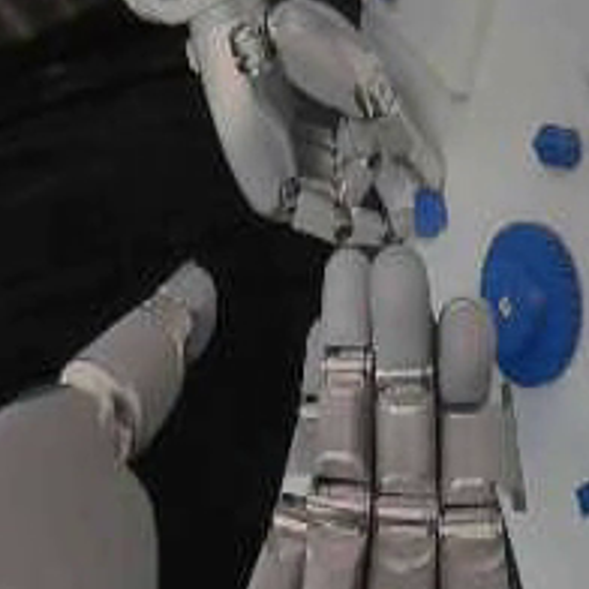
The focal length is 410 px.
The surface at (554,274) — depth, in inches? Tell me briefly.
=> The surface at (554,274) lies at roughly 6.3in from the camera.
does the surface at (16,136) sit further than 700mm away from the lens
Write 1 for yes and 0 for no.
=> 1
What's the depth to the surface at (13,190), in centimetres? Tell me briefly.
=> Along the camera's viewing axis, the surface at (13,190) is 106.2cm out.
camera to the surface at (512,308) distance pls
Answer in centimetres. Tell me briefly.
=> Along the camera's viewing axis, the surface at (512,308) is 17.4cm out.
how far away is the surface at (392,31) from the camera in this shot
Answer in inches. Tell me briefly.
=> The surface at (392,31) sits 10.7in from the camera.
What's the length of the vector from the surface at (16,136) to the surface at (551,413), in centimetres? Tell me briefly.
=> From the surface at (16,136) to the surface at (551,413) it is 160.6cm.
